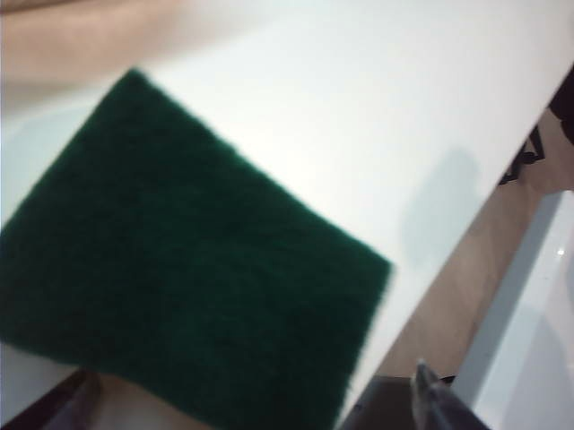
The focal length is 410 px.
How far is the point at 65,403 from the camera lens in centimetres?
8.0

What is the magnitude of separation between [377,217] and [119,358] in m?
0.134

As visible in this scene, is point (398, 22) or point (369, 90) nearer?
point (369, 90)

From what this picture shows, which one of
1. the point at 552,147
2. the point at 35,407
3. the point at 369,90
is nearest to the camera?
the point at 35,407

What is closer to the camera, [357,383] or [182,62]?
[182,62]

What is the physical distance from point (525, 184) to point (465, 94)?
1749 mm

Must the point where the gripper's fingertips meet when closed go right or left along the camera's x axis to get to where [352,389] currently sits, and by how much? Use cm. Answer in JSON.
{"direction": "right", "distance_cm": 3.3}

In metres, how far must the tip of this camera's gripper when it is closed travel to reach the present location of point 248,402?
0.019

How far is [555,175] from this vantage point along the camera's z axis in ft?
6.698

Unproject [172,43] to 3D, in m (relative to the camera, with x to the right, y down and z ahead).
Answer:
(-0.043, -0.061, 0.145)

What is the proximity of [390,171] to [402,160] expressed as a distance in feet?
0.043

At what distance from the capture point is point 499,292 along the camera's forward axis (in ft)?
1.068

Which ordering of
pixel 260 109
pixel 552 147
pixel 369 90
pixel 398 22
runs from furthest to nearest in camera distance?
1. pixel 552 147
2. pixel 398 22
3. pixel 369 90
4. pixel 260 109

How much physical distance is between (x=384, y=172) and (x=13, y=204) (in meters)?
0.158

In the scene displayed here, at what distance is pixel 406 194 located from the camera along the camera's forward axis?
217 mm

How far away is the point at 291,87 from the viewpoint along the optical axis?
6.97 inches

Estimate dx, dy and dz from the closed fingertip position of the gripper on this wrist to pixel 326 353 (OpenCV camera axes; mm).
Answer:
(19, 5, 31)

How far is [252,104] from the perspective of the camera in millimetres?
162

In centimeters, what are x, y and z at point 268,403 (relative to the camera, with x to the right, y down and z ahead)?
(-0.7, 5.2, 11.3)

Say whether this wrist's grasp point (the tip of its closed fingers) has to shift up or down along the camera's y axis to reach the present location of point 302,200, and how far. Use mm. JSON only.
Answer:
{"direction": "up", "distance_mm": 45}

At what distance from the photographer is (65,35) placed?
122 mm

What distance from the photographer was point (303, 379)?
0.394 ft

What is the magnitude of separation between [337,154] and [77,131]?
10.9 centimetres

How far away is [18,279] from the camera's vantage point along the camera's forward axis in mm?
96

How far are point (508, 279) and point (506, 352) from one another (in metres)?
0.079

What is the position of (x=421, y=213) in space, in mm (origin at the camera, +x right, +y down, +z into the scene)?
(70, -1, 224)
